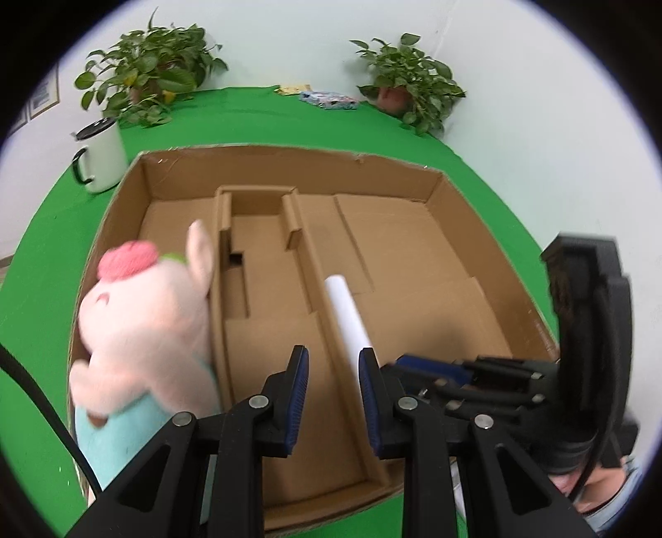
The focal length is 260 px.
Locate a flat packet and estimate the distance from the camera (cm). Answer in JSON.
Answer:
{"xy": [329, 99], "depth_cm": 66.7}

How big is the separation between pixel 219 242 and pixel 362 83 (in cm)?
109.8

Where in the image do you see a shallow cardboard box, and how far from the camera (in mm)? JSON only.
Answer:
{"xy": [290, 159], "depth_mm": 288}

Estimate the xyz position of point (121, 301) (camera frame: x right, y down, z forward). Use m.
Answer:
(-0.106, 0.007, 0.094)

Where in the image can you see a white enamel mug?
(104, 157)

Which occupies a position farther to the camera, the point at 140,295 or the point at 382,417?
the point at 140,295

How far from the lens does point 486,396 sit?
10.5 centimetres

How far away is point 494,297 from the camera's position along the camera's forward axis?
0.300m

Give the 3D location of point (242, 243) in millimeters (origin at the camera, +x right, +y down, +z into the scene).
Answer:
(-84, -39, 220)

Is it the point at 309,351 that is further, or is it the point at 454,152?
the point at 454,152

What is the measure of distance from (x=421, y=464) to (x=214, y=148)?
32.3cm

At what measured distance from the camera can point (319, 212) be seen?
0.326m

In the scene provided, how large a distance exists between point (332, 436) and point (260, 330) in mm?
86

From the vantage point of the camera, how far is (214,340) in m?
0.135

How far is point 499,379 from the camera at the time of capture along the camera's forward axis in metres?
0.143

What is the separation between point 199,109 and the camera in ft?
1.674

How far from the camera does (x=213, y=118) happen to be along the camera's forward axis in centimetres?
47.5

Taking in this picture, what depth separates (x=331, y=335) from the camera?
0.554ft

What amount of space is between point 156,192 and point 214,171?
84 mm

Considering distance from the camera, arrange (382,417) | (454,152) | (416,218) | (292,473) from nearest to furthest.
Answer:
(382,417) < (292,473) < (416,218) < (454,152)

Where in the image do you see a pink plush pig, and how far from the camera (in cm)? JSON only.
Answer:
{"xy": [145, 315], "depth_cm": 9.5}
